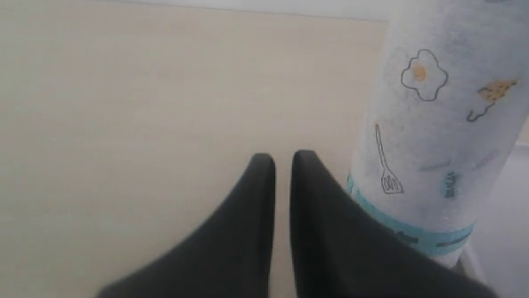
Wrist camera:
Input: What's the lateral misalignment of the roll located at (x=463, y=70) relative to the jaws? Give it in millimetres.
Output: 79 millimeters right
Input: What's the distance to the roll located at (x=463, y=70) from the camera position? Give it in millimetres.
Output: Approx. 197 millimeters
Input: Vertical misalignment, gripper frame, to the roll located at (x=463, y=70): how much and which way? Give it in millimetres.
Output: 9 millimeters up
